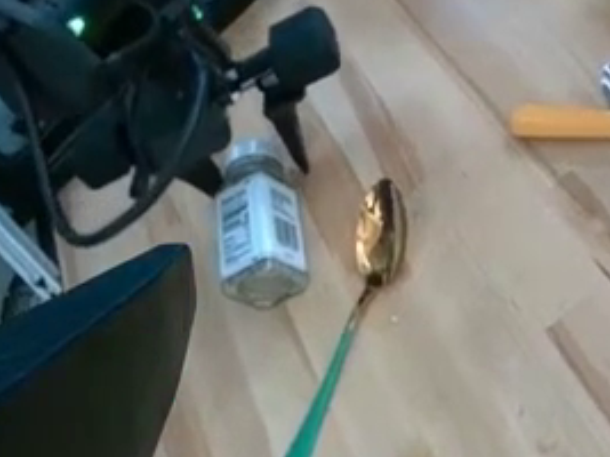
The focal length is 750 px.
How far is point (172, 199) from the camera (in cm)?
60.6
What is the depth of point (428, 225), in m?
0.458
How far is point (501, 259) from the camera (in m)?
0.420
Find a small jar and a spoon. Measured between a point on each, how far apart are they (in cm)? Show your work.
Small jar: at (259, 204), depth ≈ 48.9 cm
Spoon: at (380, 241), depth ≈ 44.6 cm
Difference across the image ≈ 8.3 cm
Depth difference = 48.9 - 44.6 = 4.3 cm
Total distance = √(difference across the image² + depth difference²) = √(8.3² + 4.3²) = 9.3 cm
